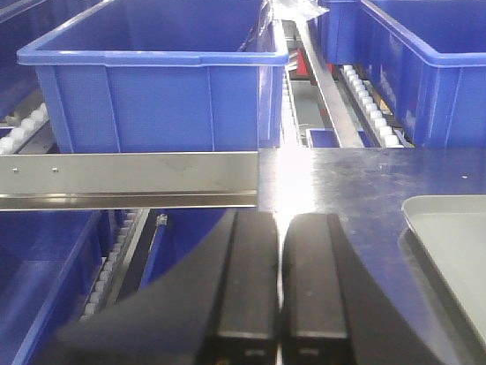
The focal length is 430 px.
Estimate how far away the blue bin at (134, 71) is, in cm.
56.2
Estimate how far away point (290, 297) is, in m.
0.082
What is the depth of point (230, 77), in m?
0.591
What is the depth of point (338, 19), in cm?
102.9
